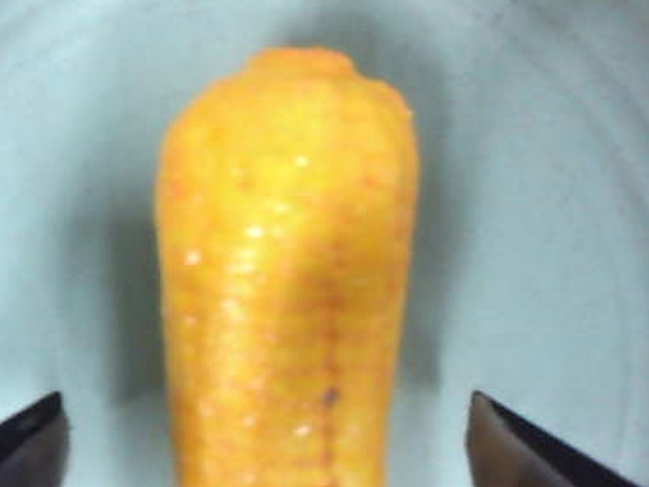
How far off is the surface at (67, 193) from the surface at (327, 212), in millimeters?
57
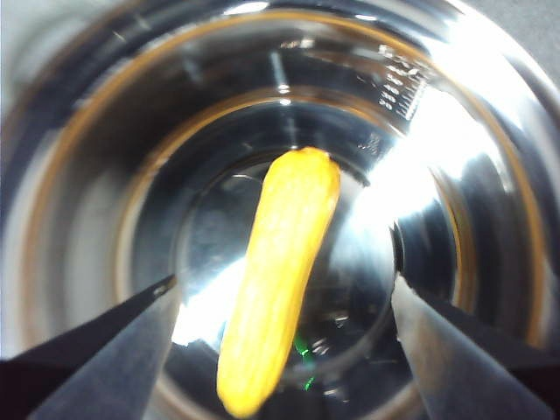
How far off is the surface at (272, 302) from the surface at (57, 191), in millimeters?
111
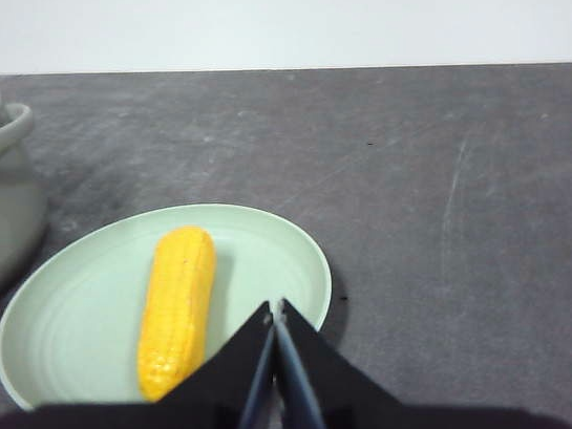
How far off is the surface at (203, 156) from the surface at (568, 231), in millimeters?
351
